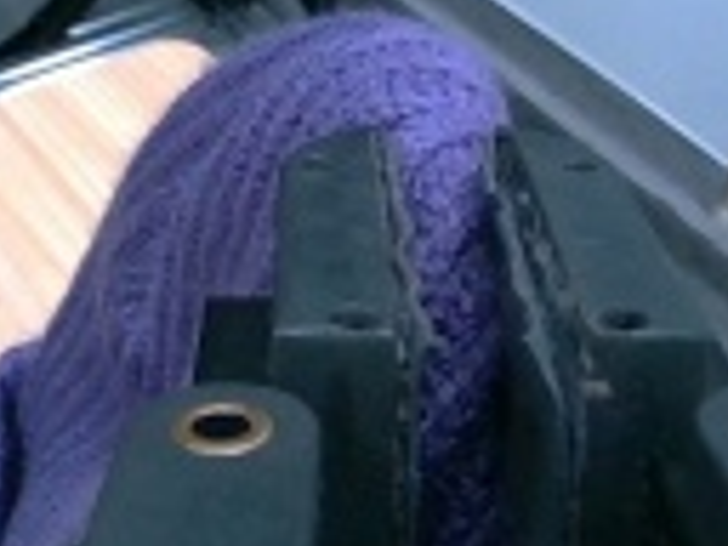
Tell me the distance between the camera and pixel (463, 14). In cm, please.
183.9 centimetres
Range to pixel (76, 218)? In cm, please.
63.1 centimetres
Pixel (634, 292) and the purple fabric @ (383, 110): which is further from the camera?
the purple fabric @ (383, 110)
For this image, is pixel (622, 31) less than 100 centimetres away from the camera? Answer yes or no.
no
depth of pixel (469, 480) relative to pixel (122, 543), how much more
In cm, please.
3.6 centimetres
What is the distance between the camera and pixel (440, 338)? In cm, please.
10.1 centimetres
